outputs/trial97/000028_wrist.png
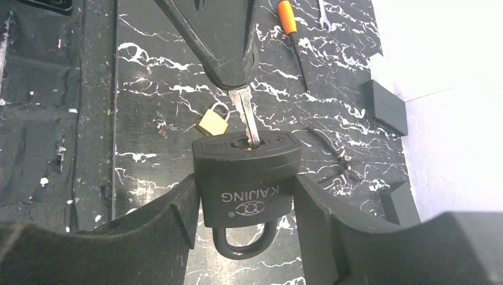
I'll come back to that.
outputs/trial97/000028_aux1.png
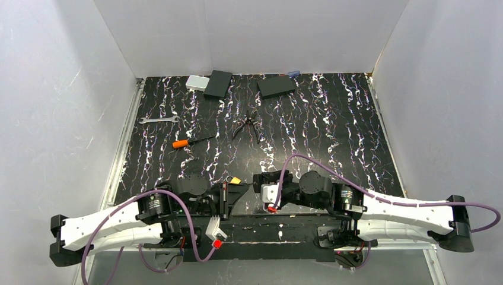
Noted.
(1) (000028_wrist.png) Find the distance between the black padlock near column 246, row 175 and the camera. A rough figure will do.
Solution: It's about 5 inches away.
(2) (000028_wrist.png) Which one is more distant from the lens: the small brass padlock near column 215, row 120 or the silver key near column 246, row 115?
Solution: The more distant is the small brass padlock.
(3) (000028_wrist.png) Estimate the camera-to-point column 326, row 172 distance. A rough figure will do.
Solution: I'd say 19 inches.
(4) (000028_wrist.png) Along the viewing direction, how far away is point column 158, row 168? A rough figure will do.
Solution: I'd say 12 inches.
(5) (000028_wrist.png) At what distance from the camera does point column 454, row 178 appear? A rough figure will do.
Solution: The depth is 24 inches.
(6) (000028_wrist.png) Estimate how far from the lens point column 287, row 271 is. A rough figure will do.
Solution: Point column 287, row 271 sits about 15 inches away.
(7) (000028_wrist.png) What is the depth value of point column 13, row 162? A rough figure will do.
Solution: The camera is 9 inches from point column 13, row 162.
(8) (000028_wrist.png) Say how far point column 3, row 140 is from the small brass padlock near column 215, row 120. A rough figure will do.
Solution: Close to 9 inches.
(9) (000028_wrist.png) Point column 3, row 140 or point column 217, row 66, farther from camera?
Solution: point column 3, row 140
